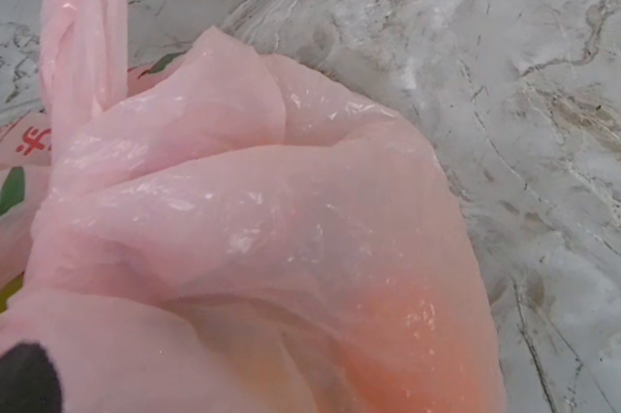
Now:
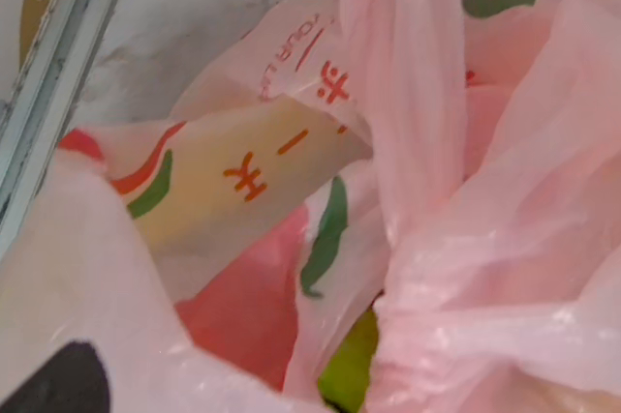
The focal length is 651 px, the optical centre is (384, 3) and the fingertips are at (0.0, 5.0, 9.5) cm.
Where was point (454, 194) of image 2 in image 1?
[105, 112]
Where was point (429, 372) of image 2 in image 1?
[70, 250]
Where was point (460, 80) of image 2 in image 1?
[124, 56]
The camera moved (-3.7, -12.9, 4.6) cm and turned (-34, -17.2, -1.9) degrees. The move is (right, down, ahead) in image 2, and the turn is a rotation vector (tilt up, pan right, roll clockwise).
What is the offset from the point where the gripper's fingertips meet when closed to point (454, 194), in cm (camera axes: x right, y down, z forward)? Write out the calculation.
Match in image 1: (105, 112)
Lens distortion: small
With the camera's turn undone = (105, 112) rotated by (34, 17.2, 1.9) degrees = (310, -296)
Disparity in y = -296 - 194 = -490 px
Pixels from centre = -296 - 3 = -299 px
Depth = (focal length × move down - pixels from centre × move ahead) / disparity = (651 × (-12.9) - (-299) × 4.6) / (-490) = (-8397.9 - (-1375.4)) / (-490) = -7022.5 / (-490) = 14.3 cm
Right of the camera ≈ 1.5 cm
Down from the camera ≈ 3.9 cm
From the fingertips = (right, down, depth) - fingertips = (1.5, 3.9, 14.3) - (0.0, 5.0, 9.5) = (1.5, -1.1, 4.8) cm
Is that point where the fingertips would close? no
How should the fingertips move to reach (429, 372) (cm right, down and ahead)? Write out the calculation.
Match in image 1: (70, 250)
Lens distortion: small
With the camera's turn undone = (70, 250) rotated by (34, 17.2, 1.9) degrees = (296, -163)
Disparity in y = -163 - 372 = -535 px
Pixels from centre = -163 - 3 = -166 px
Depth = (focal length × move down - pixels from centre × move ahead) / disparity = (651 × (-12.9) - (-166) × 4.6) / (-535) = (-8397.9 - (-763.6)) / (-535) = -7634.3 / (-535) = 14.3 cm
Right of the camera ≈ 1.0 cm
Down from the camera ≈ 7.6 cm
From the fingertips = (right, down, depth) - fingertips = (1.0, 7.6, 14.3) - (0.0, 5.0, 9.5) = (1.0, 2.6, 4.8) cm
Is that point where the fingertips would close? no
